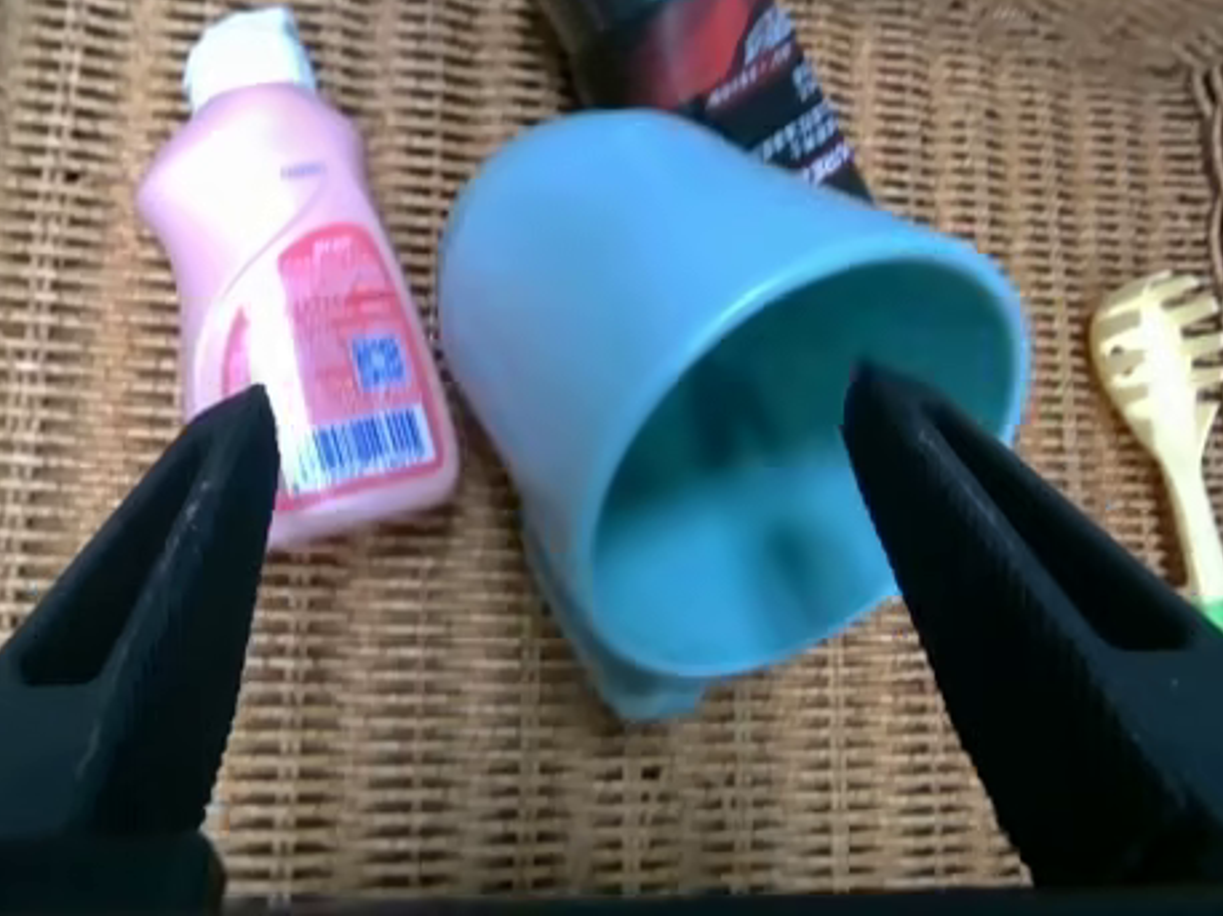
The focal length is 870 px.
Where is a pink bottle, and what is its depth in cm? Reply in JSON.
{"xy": [303, 327], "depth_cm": 17.5}
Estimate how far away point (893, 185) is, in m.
0.26
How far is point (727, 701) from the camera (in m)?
0.22
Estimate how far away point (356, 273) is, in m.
0.18
